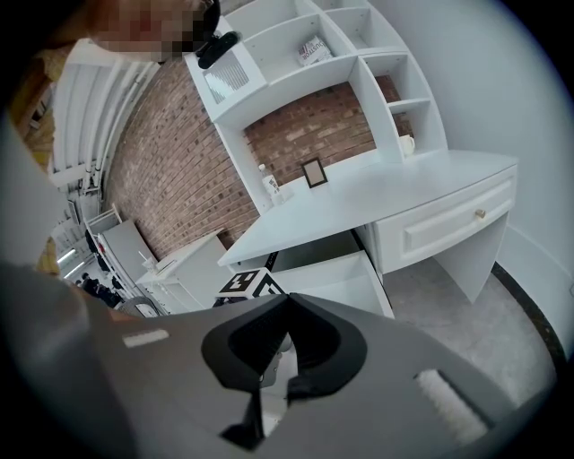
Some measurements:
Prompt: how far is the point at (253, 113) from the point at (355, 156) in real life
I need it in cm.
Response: Around 59.0 centimeters, point to point.

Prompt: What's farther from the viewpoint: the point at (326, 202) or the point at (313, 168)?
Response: The point at (313, 168) lies farther out.

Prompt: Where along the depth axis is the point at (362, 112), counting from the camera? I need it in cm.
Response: Depth: 58.9 centimeters.

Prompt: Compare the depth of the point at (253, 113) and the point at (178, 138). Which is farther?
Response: That would be the point at (178, 138).

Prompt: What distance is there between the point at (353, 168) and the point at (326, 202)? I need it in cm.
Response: Around 43.6 centimeters, point to point.

